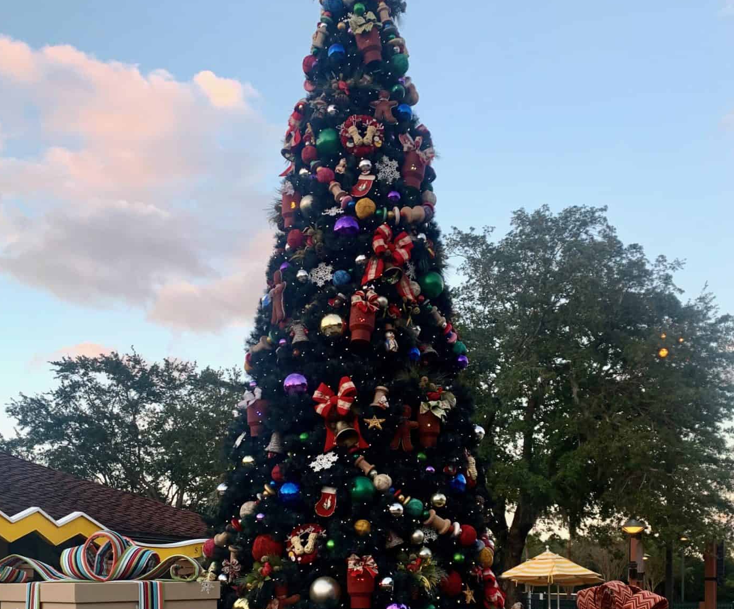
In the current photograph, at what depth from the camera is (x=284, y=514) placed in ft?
30.5

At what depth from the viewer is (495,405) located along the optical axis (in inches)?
1080

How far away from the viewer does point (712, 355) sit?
2789 cm

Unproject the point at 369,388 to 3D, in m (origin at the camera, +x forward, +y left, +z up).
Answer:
(9.50, -0.02, -0.77)

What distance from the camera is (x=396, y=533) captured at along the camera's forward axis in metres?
9.08

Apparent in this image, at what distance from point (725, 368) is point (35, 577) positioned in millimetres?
22925

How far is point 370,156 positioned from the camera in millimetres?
10284

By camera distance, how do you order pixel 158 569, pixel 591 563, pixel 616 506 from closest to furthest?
pixel 158 569 → pixel 616 506 → pixel 591 563

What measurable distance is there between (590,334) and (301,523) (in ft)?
65.5

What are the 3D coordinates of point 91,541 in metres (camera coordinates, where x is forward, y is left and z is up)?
(8.53, 2.29, -1.97)

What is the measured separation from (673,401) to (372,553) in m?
19.3

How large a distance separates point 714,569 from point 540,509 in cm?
482

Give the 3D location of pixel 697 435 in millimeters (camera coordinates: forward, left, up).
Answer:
(27117, -8708, -3446)

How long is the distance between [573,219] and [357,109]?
19424 mm

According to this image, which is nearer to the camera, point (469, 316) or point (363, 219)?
point (363, 219)

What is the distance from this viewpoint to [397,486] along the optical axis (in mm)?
9261

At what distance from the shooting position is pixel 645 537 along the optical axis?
26457 mm

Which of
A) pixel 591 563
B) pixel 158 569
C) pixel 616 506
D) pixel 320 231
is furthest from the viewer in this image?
pixel 591 563

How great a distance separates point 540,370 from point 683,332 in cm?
424

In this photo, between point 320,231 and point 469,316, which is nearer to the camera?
point 320,231

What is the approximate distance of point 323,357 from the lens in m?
9.73

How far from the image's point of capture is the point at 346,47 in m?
10.7

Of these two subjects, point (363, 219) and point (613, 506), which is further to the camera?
point (613, 506)
